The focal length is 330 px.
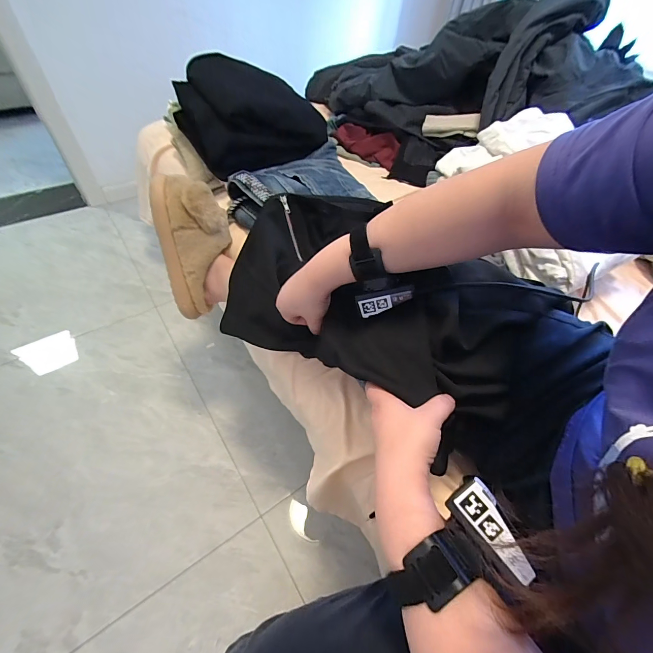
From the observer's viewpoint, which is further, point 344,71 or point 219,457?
point 344,71

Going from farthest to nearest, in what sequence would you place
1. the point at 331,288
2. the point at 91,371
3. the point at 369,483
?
1. the point at 91,371
2. the point at 369,483
3. the point at 331,288

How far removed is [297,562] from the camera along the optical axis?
736mm

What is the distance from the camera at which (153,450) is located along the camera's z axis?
0.889m

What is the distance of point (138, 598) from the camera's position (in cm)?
68.8

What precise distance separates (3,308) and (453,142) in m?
1.613

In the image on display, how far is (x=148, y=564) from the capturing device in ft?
2.384

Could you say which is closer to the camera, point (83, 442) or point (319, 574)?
point (319, 574)

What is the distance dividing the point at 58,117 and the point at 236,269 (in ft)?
4.663

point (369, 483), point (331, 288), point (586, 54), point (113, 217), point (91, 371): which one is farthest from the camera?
point (113, 217)

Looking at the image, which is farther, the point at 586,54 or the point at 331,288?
the point at 586,54

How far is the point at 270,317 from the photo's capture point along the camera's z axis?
529 mm

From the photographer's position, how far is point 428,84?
942mm

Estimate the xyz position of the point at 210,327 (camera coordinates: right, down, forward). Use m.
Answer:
(-0.401, 0.003, 1.135)

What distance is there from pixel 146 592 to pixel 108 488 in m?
0.261

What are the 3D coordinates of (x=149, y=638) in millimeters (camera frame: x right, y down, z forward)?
(-352, 620, 652)

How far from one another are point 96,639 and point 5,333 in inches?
38.73

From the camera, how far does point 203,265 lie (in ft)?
2.057

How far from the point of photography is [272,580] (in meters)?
0.716

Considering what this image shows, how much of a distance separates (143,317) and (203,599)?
878 mm

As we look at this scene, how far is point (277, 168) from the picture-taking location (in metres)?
0.822

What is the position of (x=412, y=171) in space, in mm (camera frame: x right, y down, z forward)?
(252, -454, 959)

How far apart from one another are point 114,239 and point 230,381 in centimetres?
95.2
